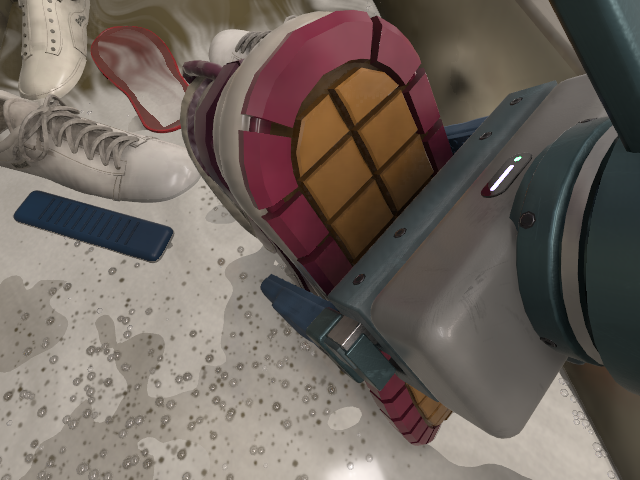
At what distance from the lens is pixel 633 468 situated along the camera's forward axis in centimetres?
25.2

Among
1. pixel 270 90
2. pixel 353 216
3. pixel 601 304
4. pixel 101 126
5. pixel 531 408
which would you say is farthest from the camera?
pixel 101 126

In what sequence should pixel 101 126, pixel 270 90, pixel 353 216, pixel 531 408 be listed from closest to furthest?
pixel 531 408, pixel 270 90, pixel 353 216, pixel 101 126

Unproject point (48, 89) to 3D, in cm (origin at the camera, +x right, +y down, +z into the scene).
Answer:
(-33.4, -18.5, 46.9)

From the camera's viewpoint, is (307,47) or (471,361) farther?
(307,47)

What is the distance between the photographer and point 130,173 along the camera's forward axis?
0.388 meters

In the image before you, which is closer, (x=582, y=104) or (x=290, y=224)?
(x=582, y=104)

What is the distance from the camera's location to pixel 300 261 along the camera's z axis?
0.156 m

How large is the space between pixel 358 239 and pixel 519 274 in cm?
8.0

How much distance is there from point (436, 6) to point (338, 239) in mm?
325

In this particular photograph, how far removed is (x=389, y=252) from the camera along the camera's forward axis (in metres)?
0.118

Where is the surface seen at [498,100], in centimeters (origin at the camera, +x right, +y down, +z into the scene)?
(14.3, -11.2, 30.6)

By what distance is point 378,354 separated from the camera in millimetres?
121

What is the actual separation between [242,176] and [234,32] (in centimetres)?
44.2

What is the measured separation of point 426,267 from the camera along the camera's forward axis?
0.326 ft

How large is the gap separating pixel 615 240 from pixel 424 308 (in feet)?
0.126

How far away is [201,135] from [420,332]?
13.2 centimetres

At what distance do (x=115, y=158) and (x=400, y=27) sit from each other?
14.23 inches

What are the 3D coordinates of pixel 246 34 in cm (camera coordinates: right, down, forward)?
(-8.7, -24.4, 45.2)

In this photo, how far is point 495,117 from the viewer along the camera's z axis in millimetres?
143

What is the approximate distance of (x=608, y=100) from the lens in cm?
6.5

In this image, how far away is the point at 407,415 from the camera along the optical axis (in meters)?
0.230
